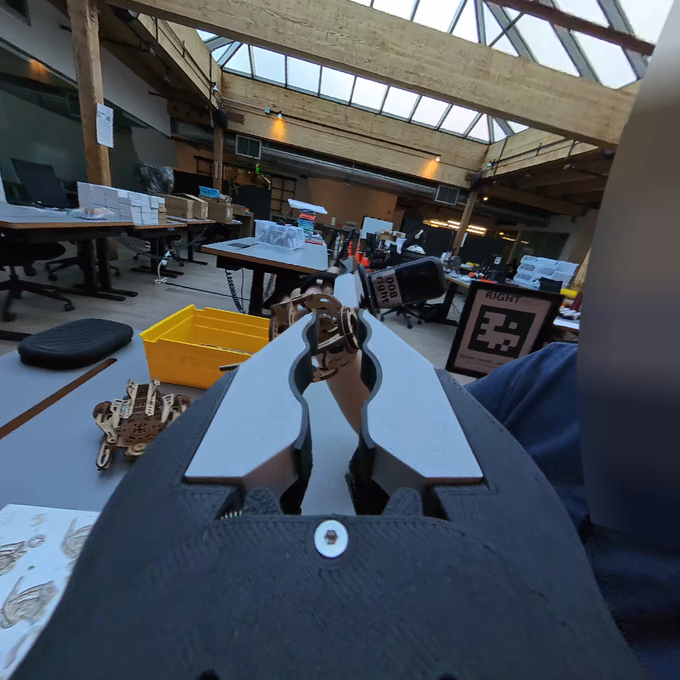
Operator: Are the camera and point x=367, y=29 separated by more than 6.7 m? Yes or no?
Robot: no
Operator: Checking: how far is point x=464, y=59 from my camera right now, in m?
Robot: 3.55 m
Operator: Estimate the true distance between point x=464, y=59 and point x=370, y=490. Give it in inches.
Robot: 200 in
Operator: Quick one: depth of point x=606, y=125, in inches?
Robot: 156 in
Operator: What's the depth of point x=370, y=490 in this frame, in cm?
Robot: 38 cm
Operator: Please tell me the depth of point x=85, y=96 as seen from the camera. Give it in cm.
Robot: 338 cm
